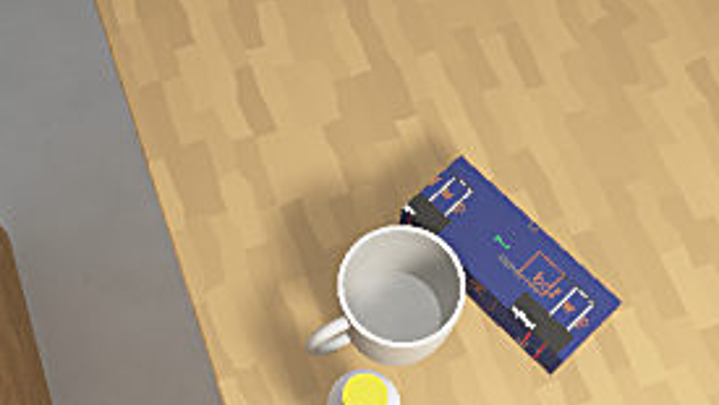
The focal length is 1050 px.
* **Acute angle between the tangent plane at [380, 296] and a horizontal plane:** 0 deg
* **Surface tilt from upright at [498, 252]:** 90 deg
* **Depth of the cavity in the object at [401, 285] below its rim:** 8.1 cm
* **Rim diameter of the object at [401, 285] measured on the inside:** 8.4 cm
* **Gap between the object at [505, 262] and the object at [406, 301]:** 0.9 cm
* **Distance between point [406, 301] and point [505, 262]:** 8.7 cm
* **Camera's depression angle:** 68 deg
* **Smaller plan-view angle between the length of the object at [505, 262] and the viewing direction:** 49 deg
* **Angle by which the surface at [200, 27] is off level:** 0 deg
